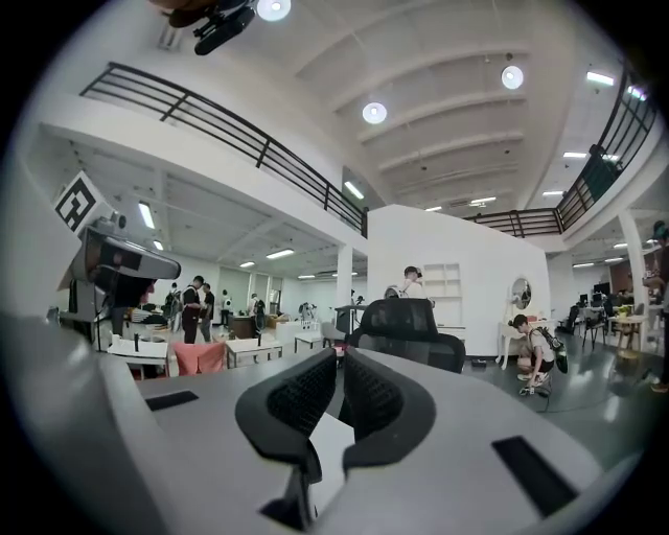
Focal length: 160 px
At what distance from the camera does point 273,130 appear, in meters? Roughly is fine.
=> 2.66 m
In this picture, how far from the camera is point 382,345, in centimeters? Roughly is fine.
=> 68 cm
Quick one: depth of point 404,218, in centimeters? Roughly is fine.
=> 412 cm
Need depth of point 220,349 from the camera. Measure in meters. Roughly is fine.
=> 1.73 m
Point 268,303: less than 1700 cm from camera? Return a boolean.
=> True
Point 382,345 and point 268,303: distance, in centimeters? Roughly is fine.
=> 738 cm
